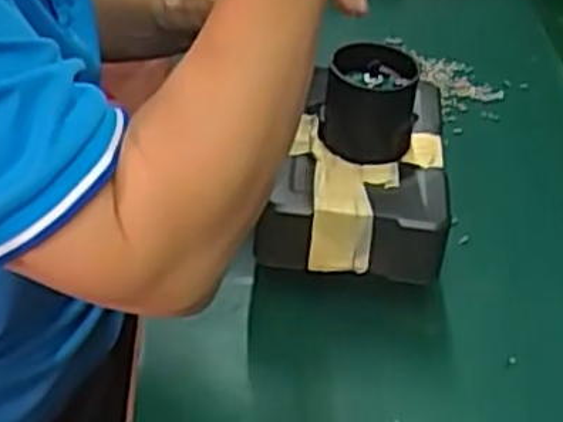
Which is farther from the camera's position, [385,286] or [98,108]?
[385,286]

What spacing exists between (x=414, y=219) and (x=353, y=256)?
0.147 feet

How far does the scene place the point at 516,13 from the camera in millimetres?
906

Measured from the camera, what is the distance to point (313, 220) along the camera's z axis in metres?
0.536

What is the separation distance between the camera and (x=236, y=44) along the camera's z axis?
1.440ft

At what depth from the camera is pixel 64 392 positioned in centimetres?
67.3

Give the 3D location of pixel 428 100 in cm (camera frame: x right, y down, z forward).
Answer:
(10.3, -7.7, 63.9)

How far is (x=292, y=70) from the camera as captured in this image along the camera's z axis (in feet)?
1.443

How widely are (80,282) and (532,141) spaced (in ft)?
1.412

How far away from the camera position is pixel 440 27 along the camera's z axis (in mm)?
871

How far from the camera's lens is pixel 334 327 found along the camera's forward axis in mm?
558

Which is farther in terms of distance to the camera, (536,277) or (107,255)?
(536,277)

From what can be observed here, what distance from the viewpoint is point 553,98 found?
79.5 cm

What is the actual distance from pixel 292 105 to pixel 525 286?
0.246 meters

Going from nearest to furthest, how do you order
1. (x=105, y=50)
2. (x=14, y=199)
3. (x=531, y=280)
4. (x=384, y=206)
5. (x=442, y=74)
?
1. (x=14, y=199)
2. (x=384, y=206)
3. (x=531, y=280)
4. (x=105, y=50)
5. (x=442, y=74)

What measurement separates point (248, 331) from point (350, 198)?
4.02 inches

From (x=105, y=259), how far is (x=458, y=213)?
0.300m

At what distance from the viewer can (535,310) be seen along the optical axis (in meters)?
0.592

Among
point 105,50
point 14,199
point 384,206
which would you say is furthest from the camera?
point 105,50

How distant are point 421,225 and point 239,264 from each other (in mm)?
113

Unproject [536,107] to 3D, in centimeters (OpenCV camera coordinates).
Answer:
(22.2, -9.0, 79.0)

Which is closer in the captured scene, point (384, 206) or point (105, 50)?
point (384, 206)

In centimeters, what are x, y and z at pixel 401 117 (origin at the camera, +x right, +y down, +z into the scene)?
(7.4, -5.8, 56.7)
